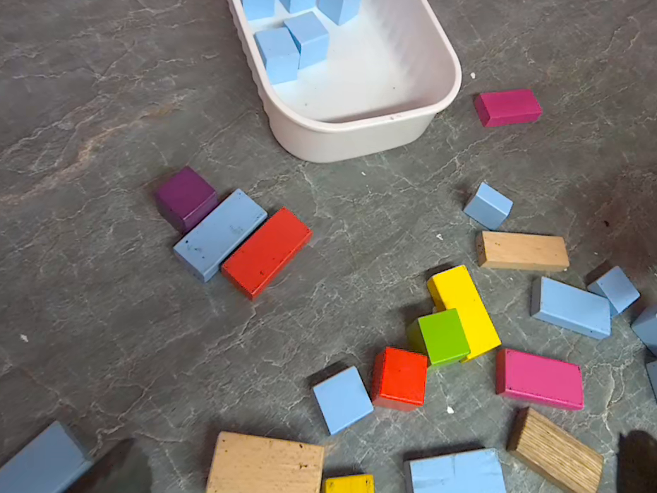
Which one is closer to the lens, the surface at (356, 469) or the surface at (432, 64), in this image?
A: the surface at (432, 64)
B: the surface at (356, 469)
B
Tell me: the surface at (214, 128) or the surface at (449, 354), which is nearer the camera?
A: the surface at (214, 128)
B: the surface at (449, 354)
B
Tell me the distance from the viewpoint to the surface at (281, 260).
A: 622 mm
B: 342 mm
B
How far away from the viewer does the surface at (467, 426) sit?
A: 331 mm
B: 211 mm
A
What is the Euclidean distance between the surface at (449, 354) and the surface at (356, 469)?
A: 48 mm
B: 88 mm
B
